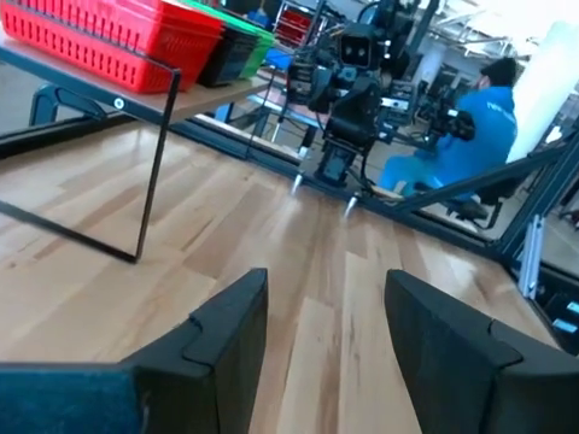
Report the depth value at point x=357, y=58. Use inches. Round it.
23 in

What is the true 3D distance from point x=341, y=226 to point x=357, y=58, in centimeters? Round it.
26 cm

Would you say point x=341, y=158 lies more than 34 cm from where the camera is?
Yes

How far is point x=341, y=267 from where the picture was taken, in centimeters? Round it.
51 cm

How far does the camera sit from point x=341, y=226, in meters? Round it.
0.63 m

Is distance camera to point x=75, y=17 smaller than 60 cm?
Yes

